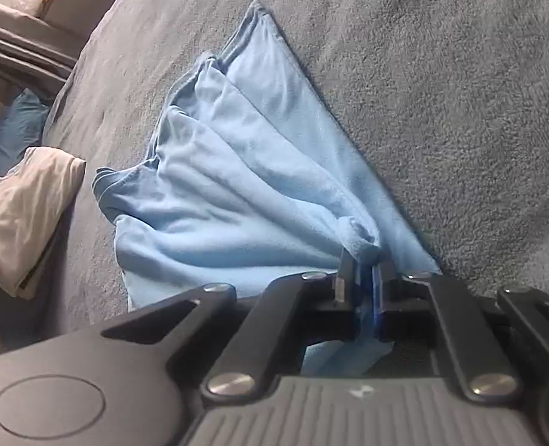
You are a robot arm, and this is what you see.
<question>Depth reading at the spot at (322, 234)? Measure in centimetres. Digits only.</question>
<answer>18.2</answer>
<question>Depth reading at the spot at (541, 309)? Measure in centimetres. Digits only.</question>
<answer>7.2</answer>
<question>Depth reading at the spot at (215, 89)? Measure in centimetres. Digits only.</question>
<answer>32.2</answer>
